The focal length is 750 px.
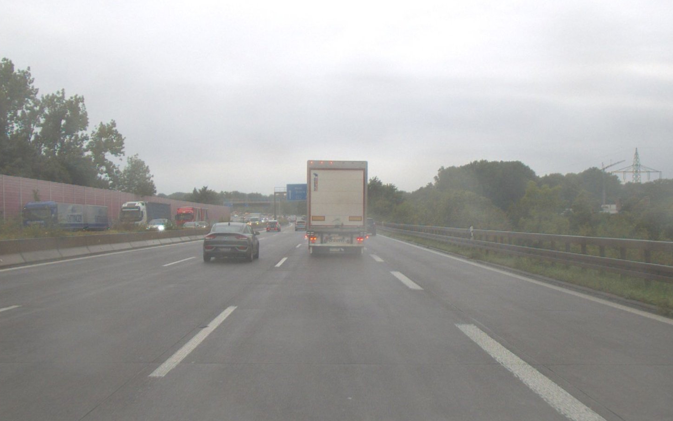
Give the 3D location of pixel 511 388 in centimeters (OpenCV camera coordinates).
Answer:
(164, 160, 698)

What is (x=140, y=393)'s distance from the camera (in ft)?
22.3

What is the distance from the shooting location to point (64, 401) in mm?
6445

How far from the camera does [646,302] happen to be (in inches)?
551

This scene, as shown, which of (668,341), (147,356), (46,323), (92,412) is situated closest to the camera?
(92,412)

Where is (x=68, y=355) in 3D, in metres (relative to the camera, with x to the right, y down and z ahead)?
(-3.06, 1.58, 8.58)

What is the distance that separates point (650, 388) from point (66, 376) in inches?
224

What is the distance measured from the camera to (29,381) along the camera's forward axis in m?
7.26

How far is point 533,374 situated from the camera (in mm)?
7591

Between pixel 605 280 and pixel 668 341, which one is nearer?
pixel 668 341

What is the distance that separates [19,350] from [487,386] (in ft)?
18.2

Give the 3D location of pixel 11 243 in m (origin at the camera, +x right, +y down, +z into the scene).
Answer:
(-10.63, 1.02, 24.67)

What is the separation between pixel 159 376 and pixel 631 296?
10586 mm

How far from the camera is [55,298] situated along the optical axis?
14997 mm

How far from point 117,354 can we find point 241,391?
249 cm

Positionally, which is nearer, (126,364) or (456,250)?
(126,364)

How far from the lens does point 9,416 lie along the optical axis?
599 cm

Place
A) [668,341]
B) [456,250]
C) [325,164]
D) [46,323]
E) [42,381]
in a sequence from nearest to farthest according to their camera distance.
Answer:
[42,381] < [668,341] < [46,323] < [325,164] < [456,250]

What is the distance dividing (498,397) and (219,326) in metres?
5.53

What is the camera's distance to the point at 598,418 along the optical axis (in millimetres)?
5923

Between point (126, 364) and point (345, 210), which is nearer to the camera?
point (126, 364)

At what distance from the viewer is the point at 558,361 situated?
8.46m

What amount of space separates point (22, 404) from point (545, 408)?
4415mm
